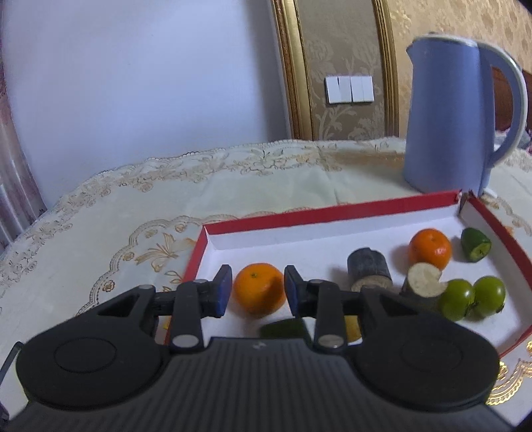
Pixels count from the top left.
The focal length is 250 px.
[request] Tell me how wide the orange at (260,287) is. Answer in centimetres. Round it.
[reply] 4 centimetres.
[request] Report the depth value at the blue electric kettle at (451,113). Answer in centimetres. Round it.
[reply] 23 centimetres.
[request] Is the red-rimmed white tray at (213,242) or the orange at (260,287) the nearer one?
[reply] The orange.
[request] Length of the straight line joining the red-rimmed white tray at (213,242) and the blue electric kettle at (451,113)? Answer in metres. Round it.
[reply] 0.34 metres.
